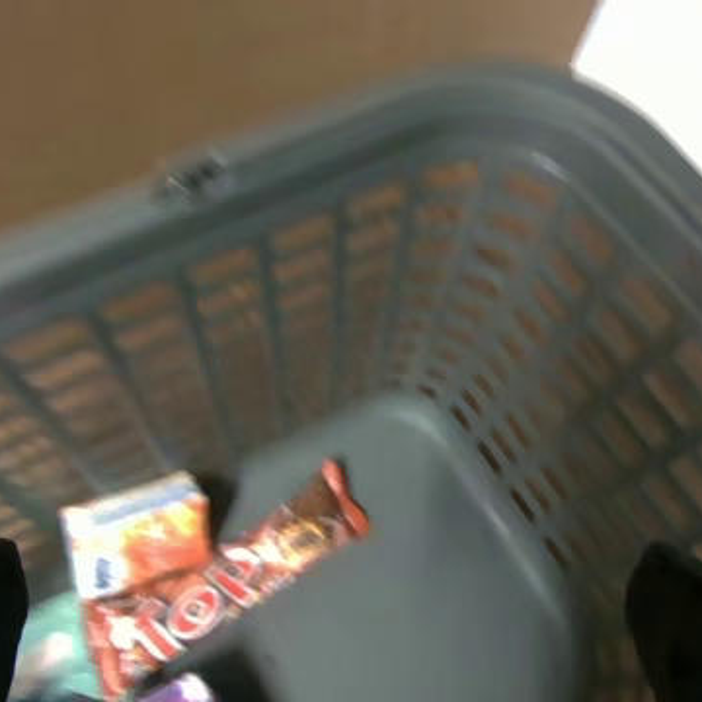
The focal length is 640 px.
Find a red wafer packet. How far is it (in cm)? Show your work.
Pixel: (147, 623)
Edge pixels: (92, 656), (355, 504)
Apparent size = √((355 − 92)² + (656 − 504)²) = 304 px
Actual size ≈ 17.3 cm
Distance = focal length × actual size ÷ apparent size = 640 × 17.3 ÷ 304 = 36.4 cm
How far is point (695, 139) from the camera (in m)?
0.485
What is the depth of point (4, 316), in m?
0.210
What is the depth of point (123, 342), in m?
0.253
